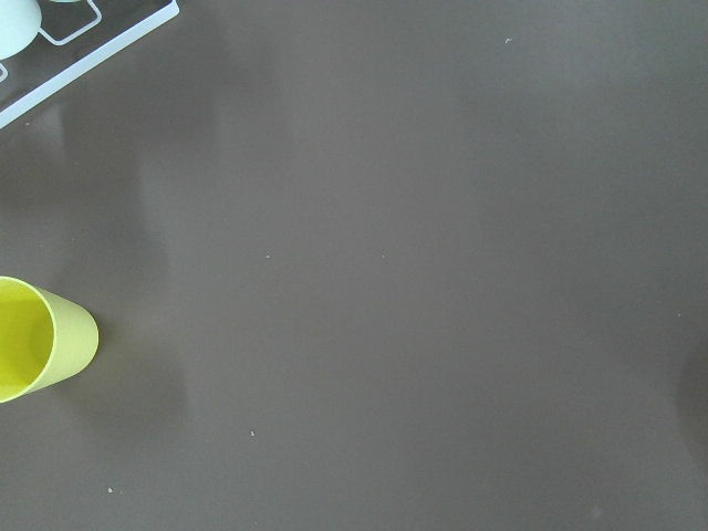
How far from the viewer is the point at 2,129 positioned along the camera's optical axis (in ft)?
1.325

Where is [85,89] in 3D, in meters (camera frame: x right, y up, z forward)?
(-0.215, 0.144, 0.410)

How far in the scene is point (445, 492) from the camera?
1.244 ft

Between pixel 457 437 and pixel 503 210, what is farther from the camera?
pixel 503 210

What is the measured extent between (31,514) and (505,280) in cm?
38.9

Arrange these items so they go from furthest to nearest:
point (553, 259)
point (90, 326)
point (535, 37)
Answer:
1. point (535, 37)
2. point (553, 259)
3. point (90, 326)

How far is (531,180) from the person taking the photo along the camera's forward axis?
16.36 inches

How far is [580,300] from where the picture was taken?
40.3 centimetres

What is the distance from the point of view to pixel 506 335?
39.7cm

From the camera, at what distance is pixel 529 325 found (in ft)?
1.309

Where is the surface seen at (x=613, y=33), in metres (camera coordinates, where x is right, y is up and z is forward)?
(0.221, 0.200, 0.437)

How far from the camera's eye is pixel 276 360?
0.387m

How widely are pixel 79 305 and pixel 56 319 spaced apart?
5.3 centimetres

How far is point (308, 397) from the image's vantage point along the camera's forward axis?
38.5 centimetres

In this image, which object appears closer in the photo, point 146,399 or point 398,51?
point 146,399

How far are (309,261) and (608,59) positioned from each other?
0.305 m

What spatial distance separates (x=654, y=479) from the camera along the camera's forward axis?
1.268ft

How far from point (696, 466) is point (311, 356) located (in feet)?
0.999

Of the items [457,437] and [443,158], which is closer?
[457,437]

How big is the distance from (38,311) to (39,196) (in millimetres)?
90

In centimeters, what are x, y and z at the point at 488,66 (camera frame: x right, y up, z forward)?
(11.1, 16.8, 42.8)

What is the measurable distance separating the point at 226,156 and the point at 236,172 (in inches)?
0.59

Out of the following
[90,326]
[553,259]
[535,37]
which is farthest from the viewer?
[535,37]
